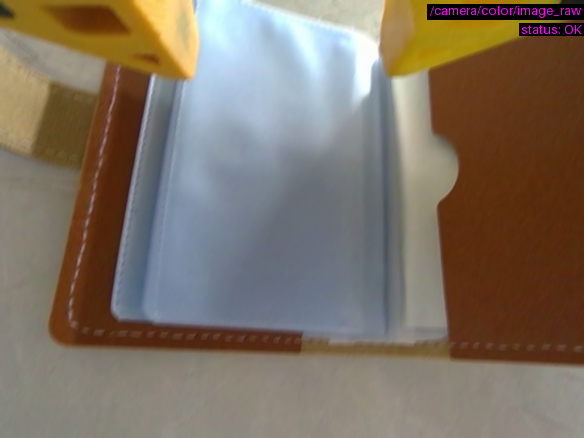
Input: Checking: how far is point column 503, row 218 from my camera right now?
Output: About 0.115 metres
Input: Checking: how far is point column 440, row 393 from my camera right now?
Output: About 0.120 metres
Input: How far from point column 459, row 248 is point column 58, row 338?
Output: About 0.104 metres
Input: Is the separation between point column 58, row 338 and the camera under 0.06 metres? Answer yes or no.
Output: No
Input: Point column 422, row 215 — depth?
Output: About 0.117 metres
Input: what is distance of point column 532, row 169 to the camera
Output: About 0.114 metres
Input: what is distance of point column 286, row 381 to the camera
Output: About 0.106 metres
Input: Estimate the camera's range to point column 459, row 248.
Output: About 0.115 metres
